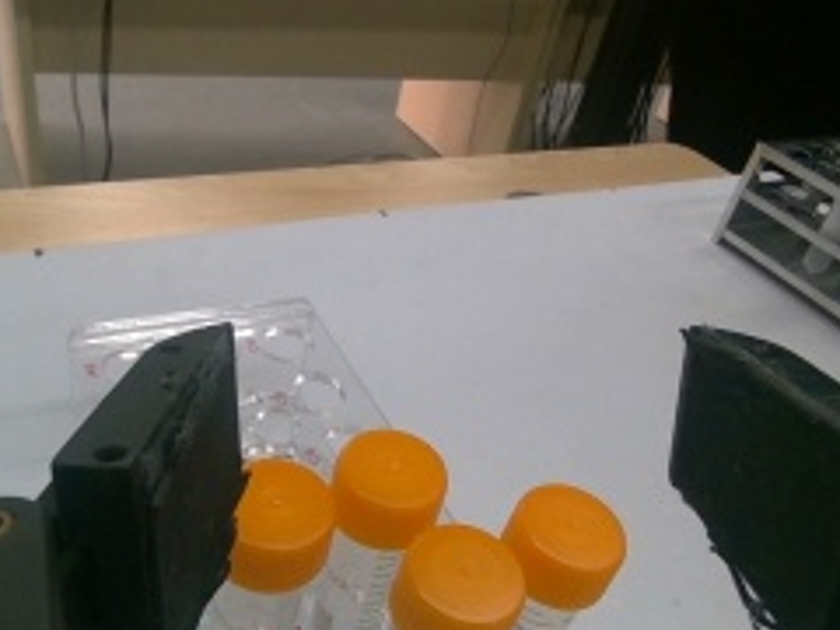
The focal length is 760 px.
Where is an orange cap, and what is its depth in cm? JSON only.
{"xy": [460, 586], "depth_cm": 12.1}
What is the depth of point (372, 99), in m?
2.57
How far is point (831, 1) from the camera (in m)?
1.16
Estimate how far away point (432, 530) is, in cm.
12.9
